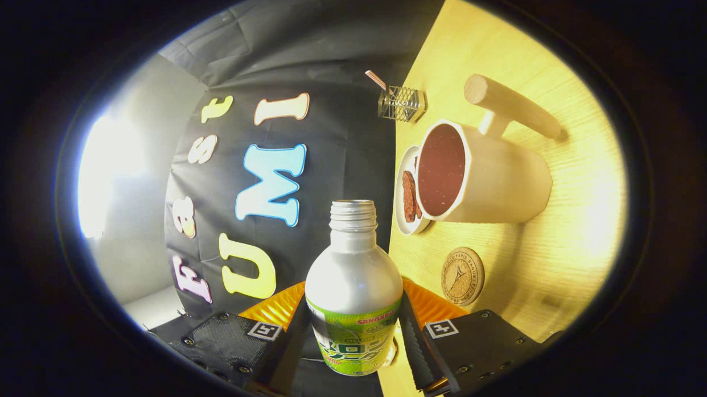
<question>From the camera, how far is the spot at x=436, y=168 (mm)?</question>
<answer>Estimated at 150mm.</answer>
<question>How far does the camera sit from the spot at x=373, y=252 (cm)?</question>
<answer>Approximately 10.5cm.</answer>
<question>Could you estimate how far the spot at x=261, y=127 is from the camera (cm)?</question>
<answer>Looks like 67.7cm.</answer>
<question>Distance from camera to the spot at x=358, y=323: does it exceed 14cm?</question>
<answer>No.</answer>
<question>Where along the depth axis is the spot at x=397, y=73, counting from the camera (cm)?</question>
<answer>Approximately 62.2cm.</answer>
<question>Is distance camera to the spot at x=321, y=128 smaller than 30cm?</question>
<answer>No.</answer>
